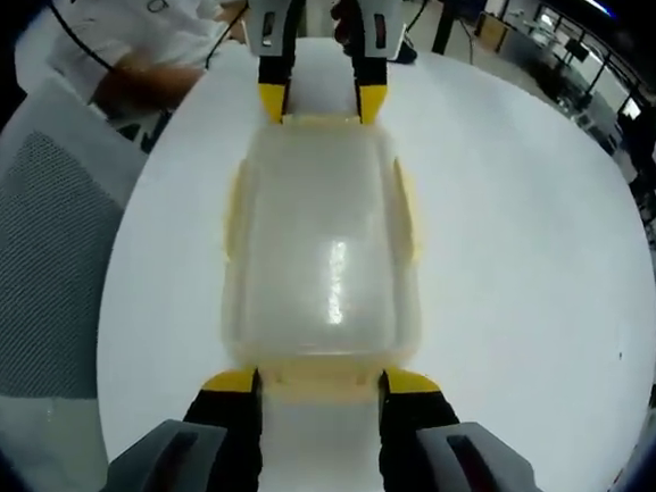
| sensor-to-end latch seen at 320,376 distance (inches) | 4.3 |
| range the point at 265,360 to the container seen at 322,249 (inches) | 2.7 |
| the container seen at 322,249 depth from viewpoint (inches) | 5.4 |
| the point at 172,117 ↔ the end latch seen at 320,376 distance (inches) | 11.3 |
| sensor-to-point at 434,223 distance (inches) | 6.1 |
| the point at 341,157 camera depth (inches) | 6.8 |
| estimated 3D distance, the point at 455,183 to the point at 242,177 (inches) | 6.4 |
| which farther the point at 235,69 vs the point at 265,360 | point at 235,69 |
